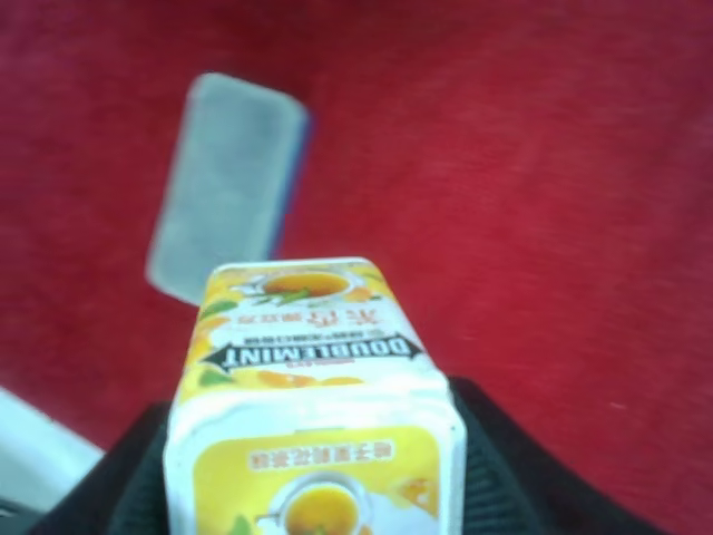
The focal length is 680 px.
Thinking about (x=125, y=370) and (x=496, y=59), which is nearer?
(x=496, y=59)

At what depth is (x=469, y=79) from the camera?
0.329m

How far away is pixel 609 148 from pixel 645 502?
0.171 metres

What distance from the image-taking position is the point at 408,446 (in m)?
0.100

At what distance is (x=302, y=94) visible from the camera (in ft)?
1.144

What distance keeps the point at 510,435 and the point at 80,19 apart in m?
0.362

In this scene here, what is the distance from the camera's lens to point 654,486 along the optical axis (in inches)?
13.14

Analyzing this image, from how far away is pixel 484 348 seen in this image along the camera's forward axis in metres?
0.345

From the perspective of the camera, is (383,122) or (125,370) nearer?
(383,122)

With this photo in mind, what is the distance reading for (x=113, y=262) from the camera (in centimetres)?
38.7

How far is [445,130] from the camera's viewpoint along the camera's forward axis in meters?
0.334

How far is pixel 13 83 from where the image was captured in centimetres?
38.5

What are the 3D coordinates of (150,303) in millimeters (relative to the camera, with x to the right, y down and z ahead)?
(-119, 12, 385)

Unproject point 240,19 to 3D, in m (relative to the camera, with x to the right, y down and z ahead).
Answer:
(-0.063, -0.134, 0.351)

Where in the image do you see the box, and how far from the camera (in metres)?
(312,411), 0.097 metres

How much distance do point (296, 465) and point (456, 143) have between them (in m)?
0.260

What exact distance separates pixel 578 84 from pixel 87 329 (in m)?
0.295
